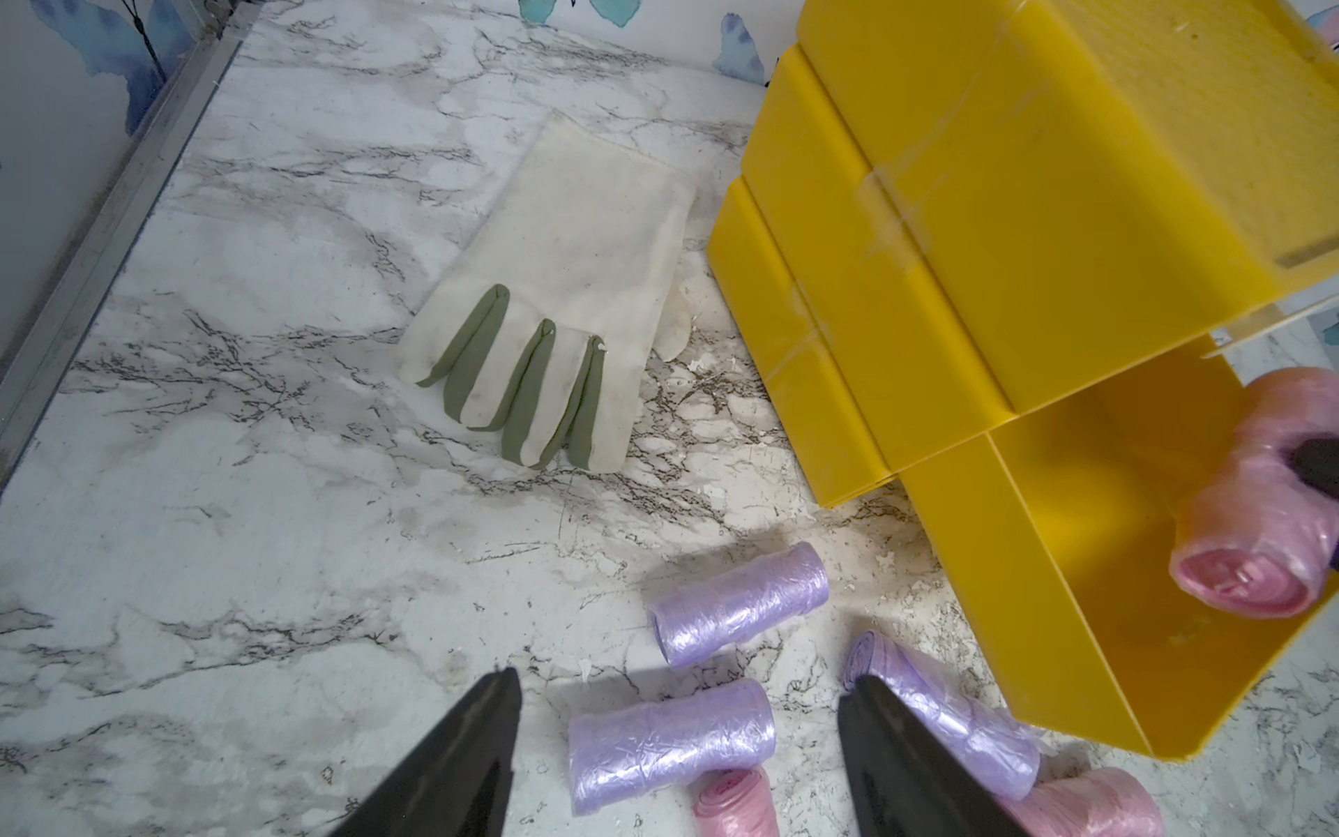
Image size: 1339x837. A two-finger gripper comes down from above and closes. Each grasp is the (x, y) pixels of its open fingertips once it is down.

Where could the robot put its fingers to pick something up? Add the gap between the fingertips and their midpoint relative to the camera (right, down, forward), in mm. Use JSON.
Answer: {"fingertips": [[717, 553], [752, 659]], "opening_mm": 57, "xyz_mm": [34, 97, 274]}

